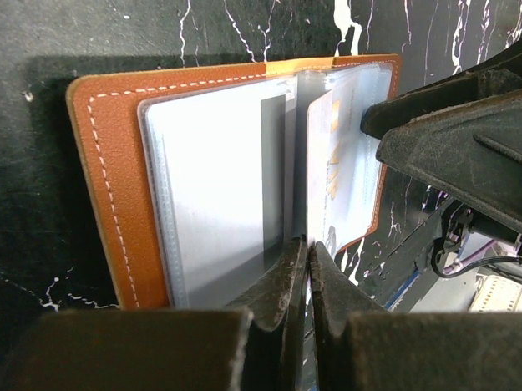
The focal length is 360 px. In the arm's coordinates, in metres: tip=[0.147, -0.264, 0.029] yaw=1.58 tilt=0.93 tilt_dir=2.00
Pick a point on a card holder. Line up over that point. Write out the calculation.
Card holder: at (103, 96)
Going straight down, the gripper lands at: (275, 230)
Offset right in the image ~ -0.059 m
Offset up in the image ~ 0.073 m
Image right, in the arm's axes = (cos(yaw), sin(yaw)) = (cos(1.58), sin(1.58)) = (-0.009, 1.000)
Image up, in the arm's axes = (-sin(yaw), cos(yaw)) = (-1.000, -0.009)
Move = offset right * image right + offset up * image up = -0.059 * (-0.009, 1.000) + 0.073 * (-1.000, -0.009) = (-0.072, -0.060) m
Target = tip + move = (0.147, -0.264) + (-0.072, -0.060) = (0.075, -0.324) m
Distance to move = sqrt((-0.072)**2 + (-0.060)**2) = 0.094 m
Lined up before the move (within 0.02 m)? 0.094 >= 0.02, so no
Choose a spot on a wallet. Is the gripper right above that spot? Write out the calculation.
Wallet: at (226, 150)
Going straight down, the gripper lands at: (275, 230)
Offset right in the image ~ -0.031 m
Offset up in the image ~ 0.051 m
Image right, in the arm's axes = (cos(yaw), sin(yaw)) = (cos(1.58), sin(1.58)) = (-0.009, 1.000)
Image up, in the arm's axes = (-sin(yaw), cos(yaw)) = (-1.000, -0.009)
Move = offset right * image right + offset up * image up = -0.031 * (-0.009, 1.000) + 0.051 * (-1.000, -0.009) = (-0.051, -0.031) m
Target = tip + move = (0.147, -0.264) + (-0.051, -0.031) = (0.096, -0.295) m
Distance to move = sqrt((-0.051)**2 + (-0.031)**2) = 0.060 m
Lined up (within 0.02 m)? 0.060 >= 0.02, so no
